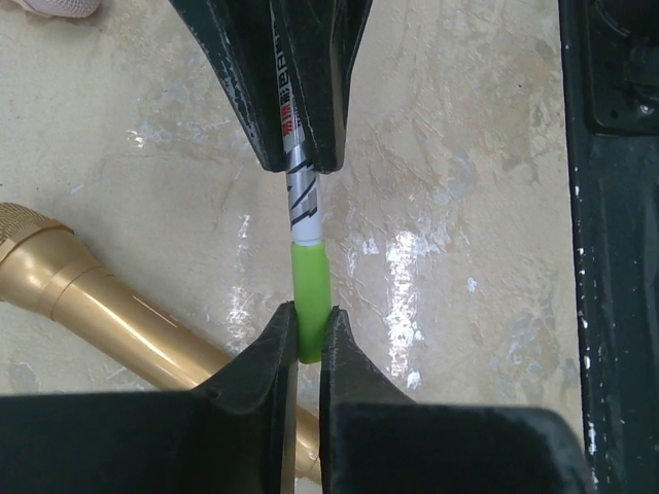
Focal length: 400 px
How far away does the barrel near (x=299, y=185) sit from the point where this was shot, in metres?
It's 0.118m away.
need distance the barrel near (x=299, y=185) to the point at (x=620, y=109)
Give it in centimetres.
That's roughly 27.7cm.
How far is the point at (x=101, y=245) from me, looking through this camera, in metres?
About 0.241m.
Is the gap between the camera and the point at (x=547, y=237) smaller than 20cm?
No
